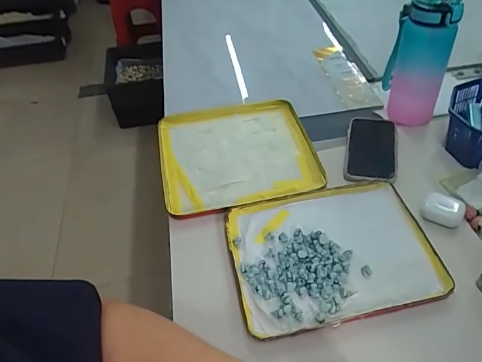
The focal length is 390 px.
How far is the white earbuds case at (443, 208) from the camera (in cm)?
53.7
